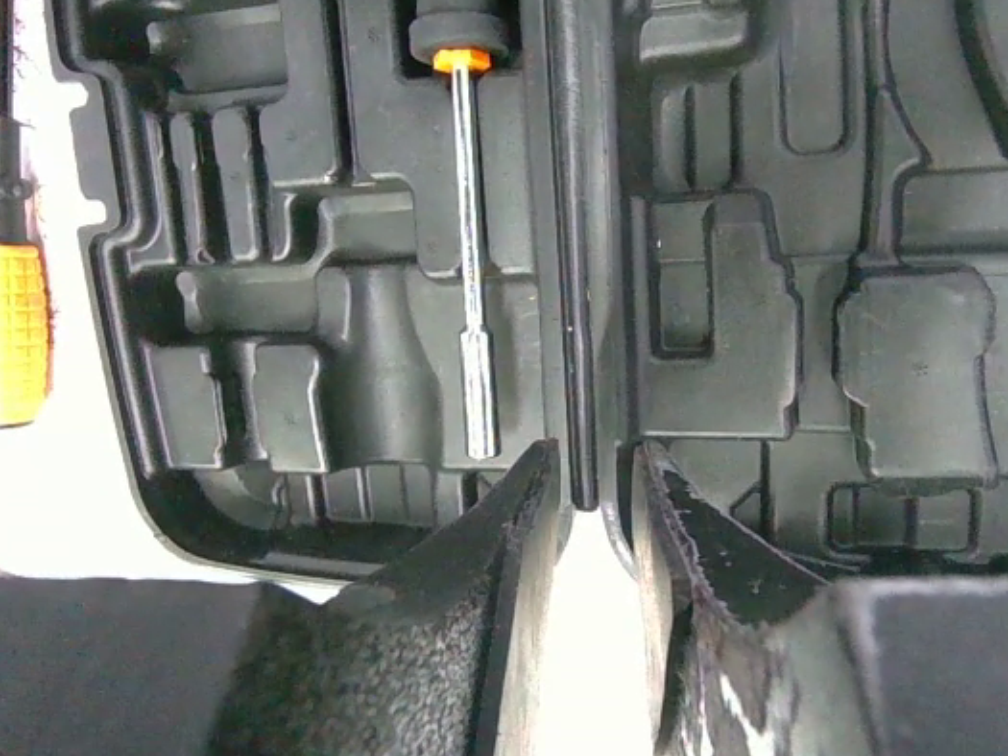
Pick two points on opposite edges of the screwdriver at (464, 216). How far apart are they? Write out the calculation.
Actual size ≈ 10.3 cm
Edge pixels: (461, 48), (469, 455)
Apparent size = √((469 - 461)² + (455 - 48)²) = 407 px
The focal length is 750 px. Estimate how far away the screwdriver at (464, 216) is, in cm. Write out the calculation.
Depth = focal length · actual size / apparent size = 750 · 10.3 / 407 = 19.0 cm
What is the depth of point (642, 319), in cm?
18.9
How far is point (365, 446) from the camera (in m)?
0.230
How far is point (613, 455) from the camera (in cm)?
19.0
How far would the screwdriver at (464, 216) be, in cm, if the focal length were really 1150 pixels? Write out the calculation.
Depth = focal length · actual size / apparent size = 1150 · 10.3 / 407 = 29.1 cm
